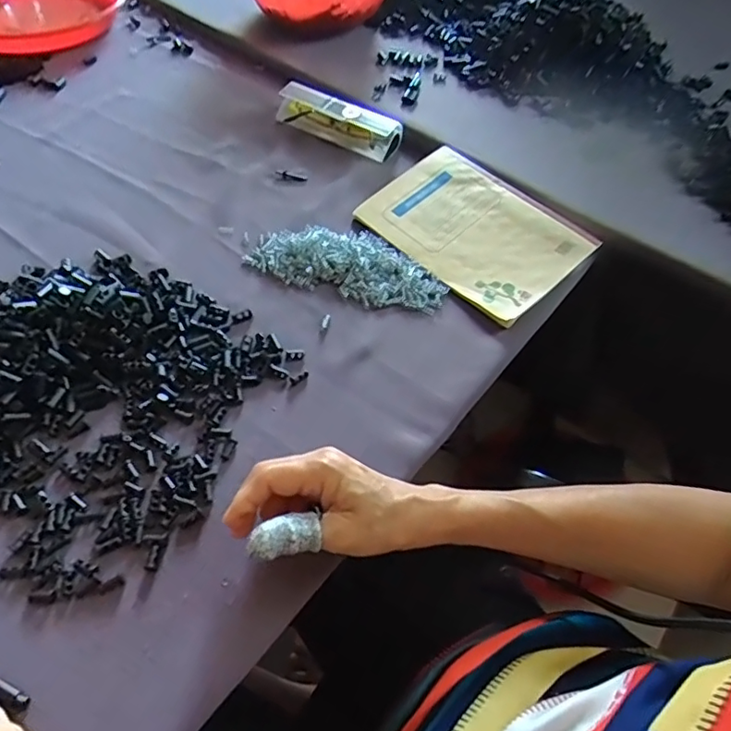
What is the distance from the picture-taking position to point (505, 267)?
0.560m

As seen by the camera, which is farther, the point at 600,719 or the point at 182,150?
the point at 182,150

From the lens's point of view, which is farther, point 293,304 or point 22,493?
point 293,304

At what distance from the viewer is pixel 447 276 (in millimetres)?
552

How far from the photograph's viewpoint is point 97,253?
55.4cm

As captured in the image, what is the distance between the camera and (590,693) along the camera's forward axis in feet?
1.074

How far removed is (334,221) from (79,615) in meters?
0.424

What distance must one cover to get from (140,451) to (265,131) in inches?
17.44

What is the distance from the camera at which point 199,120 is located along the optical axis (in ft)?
2.325

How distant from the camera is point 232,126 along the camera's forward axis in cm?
69.9

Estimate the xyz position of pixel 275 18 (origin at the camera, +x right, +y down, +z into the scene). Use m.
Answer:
(-0.125, -0.486, 0.796)

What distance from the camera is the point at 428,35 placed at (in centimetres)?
82.6

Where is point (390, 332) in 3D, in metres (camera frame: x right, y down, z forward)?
(0.022, -0.030, 0.512)

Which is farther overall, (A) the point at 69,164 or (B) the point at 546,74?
(B) the point at 546,74

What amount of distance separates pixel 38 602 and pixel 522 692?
1.005ft

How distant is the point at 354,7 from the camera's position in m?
0.825

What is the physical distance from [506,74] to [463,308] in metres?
0.400

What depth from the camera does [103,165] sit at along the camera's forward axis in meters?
0.646

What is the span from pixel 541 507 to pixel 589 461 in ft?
1.809

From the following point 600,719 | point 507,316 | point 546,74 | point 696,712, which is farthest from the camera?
point 546,74

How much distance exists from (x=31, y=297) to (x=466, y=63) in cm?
62.0

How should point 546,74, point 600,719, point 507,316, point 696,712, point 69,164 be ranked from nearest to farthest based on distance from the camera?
point 696,712, point 600,719, point 507,316, point 69,164, point 546,74

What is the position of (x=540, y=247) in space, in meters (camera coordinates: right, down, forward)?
(0.175, -0.118, 0.569)
